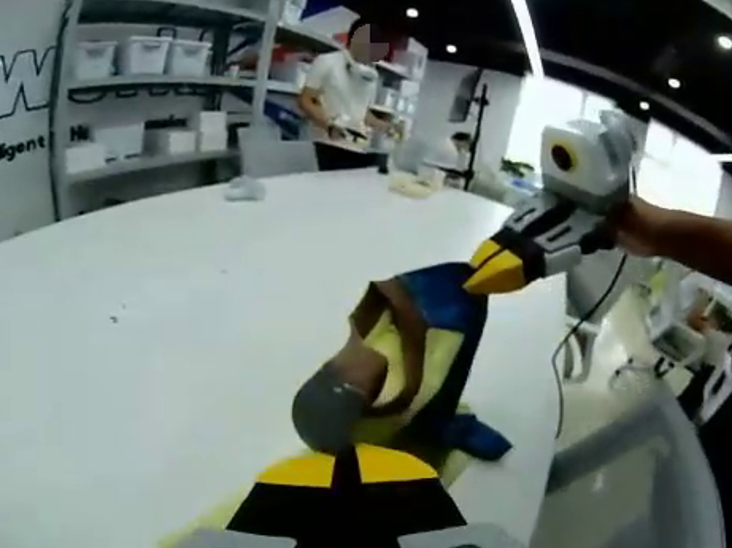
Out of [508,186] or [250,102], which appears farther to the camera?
[508,186]

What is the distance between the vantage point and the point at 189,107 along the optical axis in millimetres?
2349

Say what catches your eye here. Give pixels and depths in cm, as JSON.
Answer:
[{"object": "white bench", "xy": [119, 374], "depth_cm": 31.4}]

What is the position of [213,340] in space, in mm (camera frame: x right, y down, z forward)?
(-203, 87, 411)

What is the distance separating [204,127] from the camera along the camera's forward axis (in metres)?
2.06

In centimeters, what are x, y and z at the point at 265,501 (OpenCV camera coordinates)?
(-2.4, 5.5, 6.6)

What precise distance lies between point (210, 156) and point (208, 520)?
7.912 feet

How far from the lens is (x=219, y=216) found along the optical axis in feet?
2.76

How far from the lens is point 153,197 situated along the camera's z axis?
91.3 cm

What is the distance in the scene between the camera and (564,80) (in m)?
4.09

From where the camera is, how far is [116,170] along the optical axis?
1.54m

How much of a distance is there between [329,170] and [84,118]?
6.154ft

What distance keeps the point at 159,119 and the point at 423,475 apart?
2.96m

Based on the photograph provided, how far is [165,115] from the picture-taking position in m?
2.18

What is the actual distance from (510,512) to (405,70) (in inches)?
190.32

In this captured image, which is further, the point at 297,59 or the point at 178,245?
the point at 297,59

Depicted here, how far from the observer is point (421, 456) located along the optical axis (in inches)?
12.19

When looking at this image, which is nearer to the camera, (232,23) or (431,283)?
(431,283)
